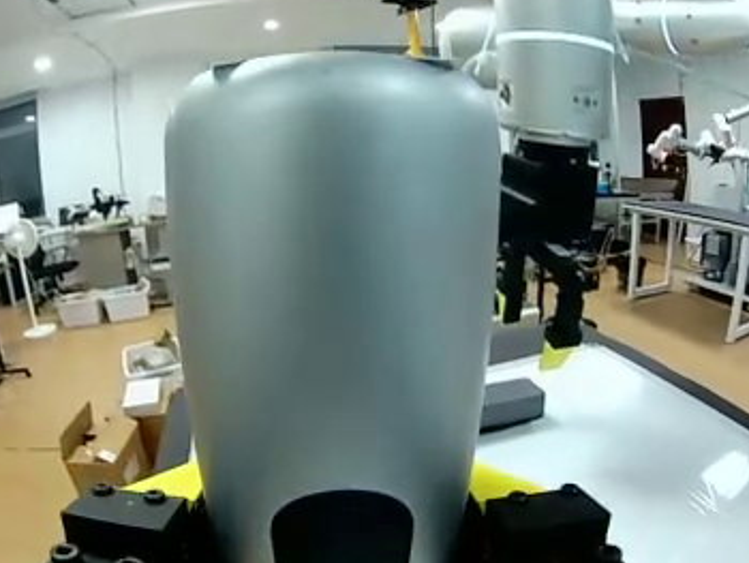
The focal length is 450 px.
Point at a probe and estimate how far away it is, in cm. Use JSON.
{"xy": [332, 418], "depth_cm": 6.7}
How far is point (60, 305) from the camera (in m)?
3.237
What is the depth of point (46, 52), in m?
3.184
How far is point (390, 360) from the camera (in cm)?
6.6
